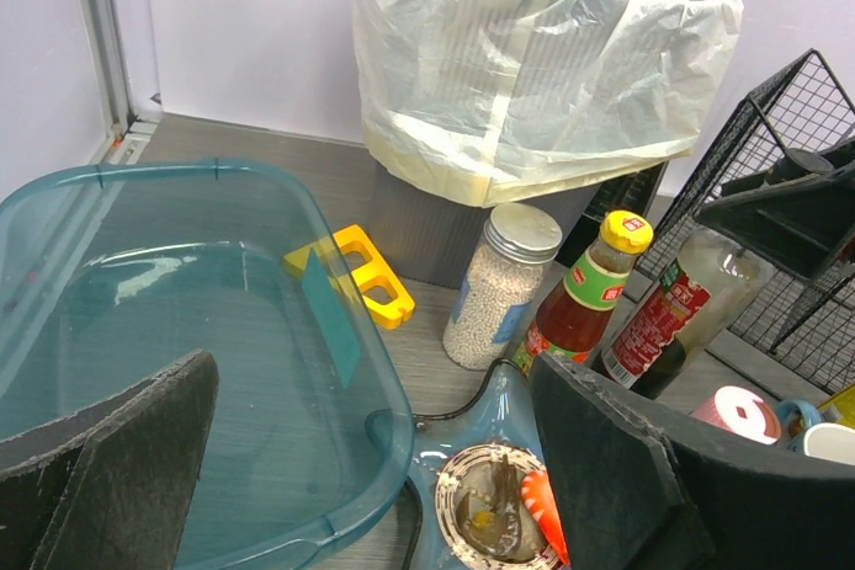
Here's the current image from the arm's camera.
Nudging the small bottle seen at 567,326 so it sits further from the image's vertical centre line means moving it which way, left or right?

right

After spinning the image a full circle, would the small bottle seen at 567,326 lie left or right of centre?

right

